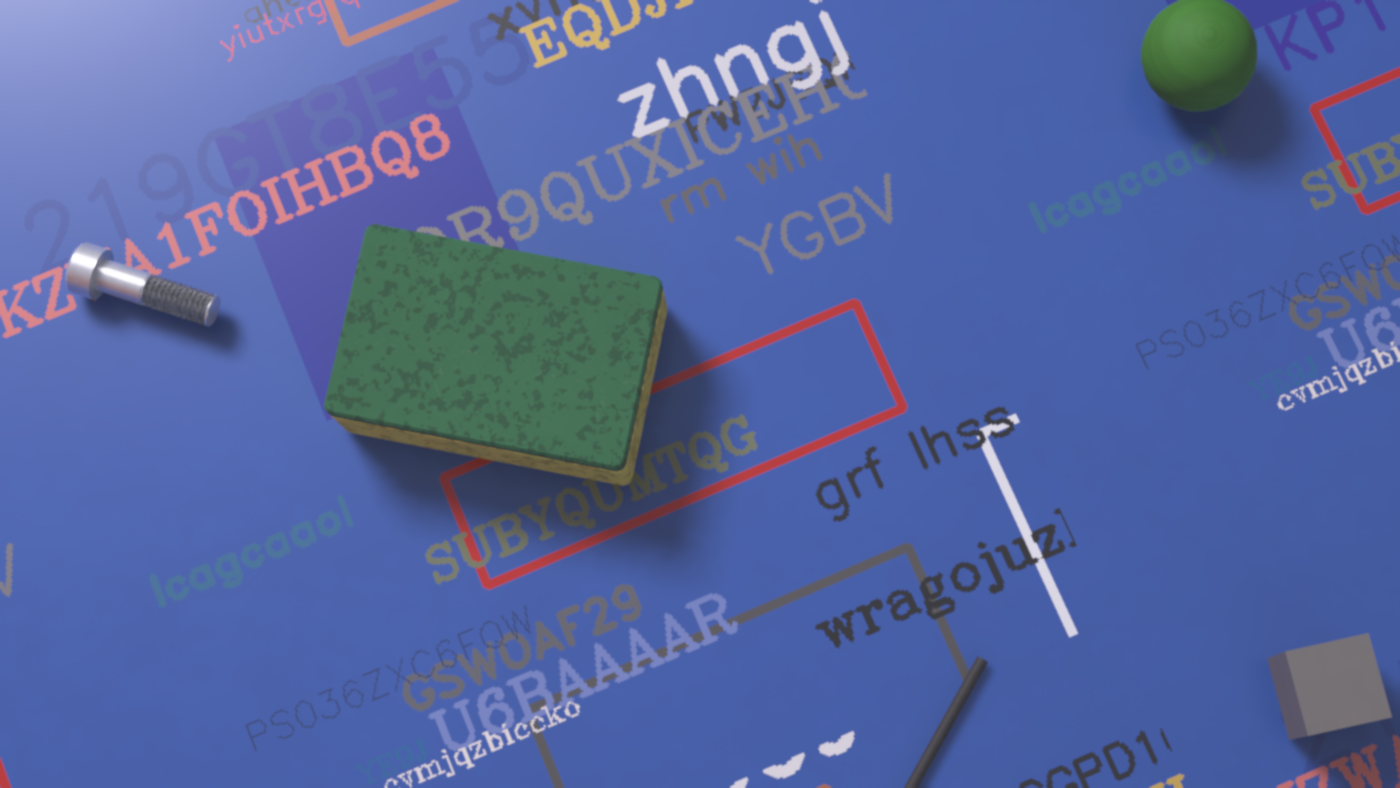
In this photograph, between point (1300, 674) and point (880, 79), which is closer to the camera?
point (1300, 674)

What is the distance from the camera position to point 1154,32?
776 mm

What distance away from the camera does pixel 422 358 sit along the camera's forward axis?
2.476 ft

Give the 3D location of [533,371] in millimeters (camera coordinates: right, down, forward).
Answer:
(-56, -8, 753)

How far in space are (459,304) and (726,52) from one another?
14.0 cm

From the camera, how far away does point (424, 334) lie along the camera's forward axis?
75.6cm

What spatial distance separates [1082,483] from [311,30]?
0.322 meters

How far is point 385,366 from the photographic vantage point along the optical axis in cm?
75.5

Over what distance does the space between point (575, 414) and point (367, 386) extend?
0.071 m

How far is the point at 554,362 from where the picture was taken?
0.753 meters

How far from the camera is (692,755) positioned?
76.2 centimetres

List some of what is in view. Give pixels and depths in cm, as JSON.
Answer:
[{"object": "sponge", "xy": [497, 354], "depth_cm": 75.4}, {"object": "block", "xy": [1329, 686], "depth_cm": 73.2}]

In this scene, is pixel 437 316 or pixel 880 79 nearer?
pixel 437 316

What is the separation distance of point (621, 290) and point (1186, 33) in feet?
0.695

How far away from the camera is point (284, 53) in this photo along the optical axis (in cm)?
81.7

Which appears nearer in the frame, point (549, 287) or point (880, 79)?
point (549, 287)

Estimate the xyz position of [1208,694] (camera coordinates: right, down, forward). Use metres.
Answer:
(0.172, 0.102, 0.760)

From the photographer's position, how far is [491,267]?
2.494ft
